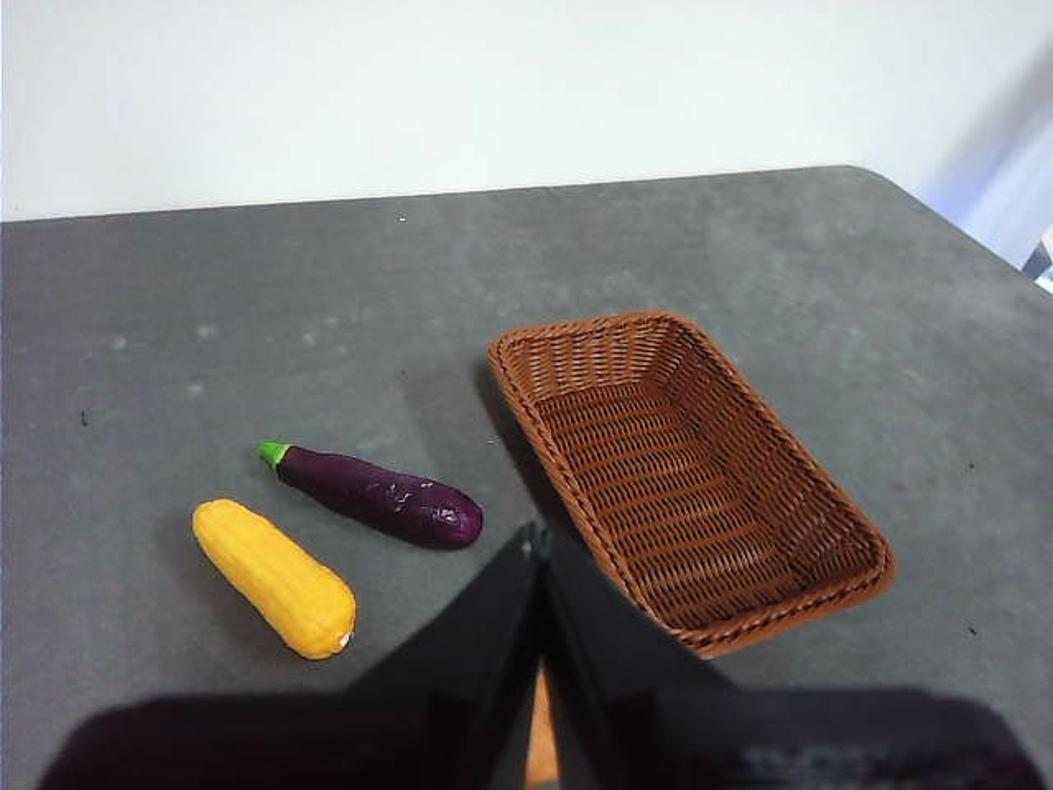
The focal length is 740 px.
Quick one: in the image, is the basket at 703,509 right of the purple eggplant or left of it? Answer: right
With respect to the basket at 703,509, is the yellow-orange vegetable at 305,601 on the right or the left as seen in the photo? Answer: left
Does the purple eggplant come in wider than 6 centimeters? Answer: no
